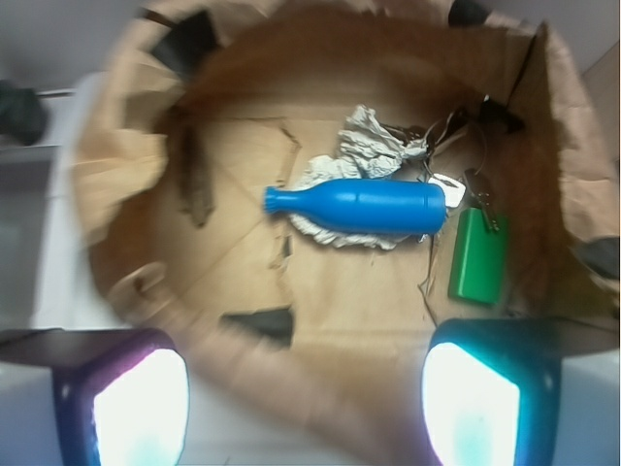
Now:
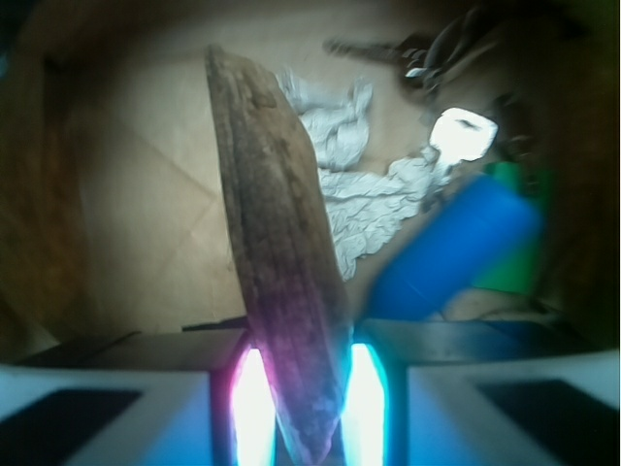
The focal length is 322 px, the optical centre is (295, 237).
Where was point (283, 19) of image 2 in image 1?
[299, 101]
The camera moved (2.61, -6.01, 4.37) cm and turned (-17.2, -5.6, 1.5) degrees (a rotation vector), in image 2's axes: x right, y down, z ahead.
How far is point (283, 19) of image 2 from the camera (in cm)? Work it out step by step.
Match in image 1: (299, 101)
Lens distortion: too large to triangulate
Estimated depth ≈ 14.8 cm
